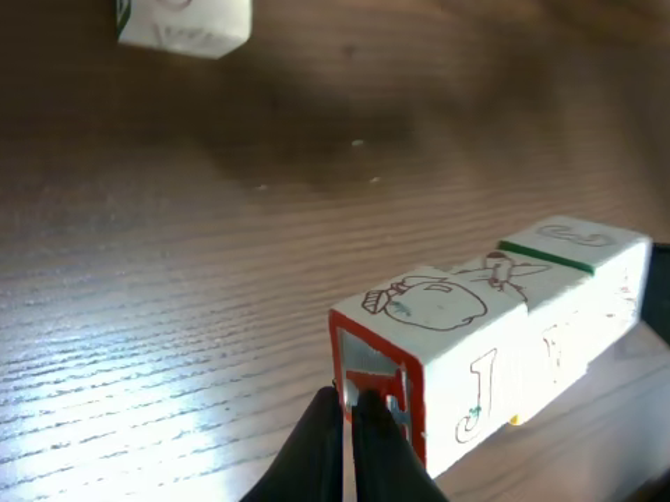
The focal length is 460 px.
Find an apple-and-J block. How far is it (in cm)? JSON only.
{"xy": [472, 339], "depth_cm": 8.9}
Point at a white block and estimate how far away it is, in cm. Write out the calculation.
Pixel: (186, 27)
Edge pixels: (117, 29), (250, 29)
Size in pixels = 250 - 117 = 133 px
Real size ≈ 3.5 cm
Distance from the camera = focal length * real size / size in pixels = 460 * 3.5 / 133 = 12.1 cm
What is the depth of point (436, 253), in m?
0.22
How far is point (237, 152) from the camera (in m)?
0.16
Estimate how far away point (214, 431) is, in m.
0.17
